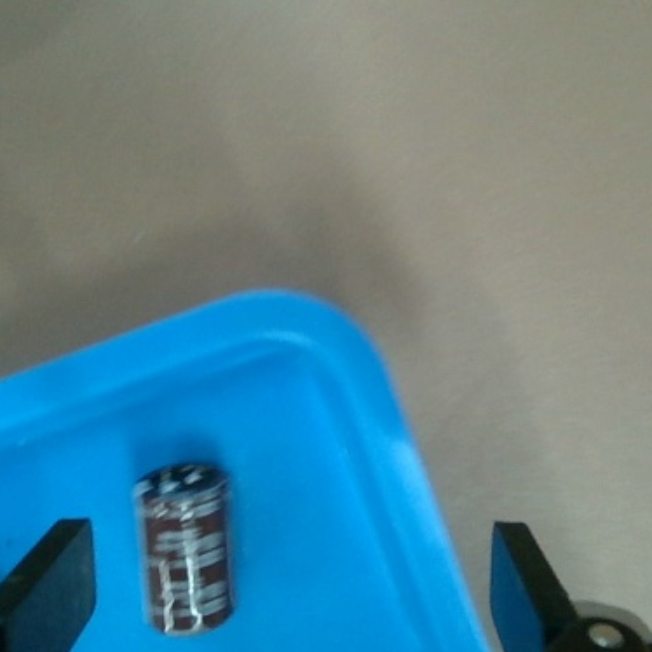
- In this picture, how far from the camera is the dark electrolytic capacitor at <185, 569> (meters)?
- roughly 0.205 meters
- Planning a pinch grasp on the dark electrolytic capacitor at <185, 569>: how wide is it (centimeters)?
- roughly 2.7 centimeters
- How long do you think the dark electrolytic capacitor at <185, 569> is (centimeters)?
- roughly 5.2 centimeters
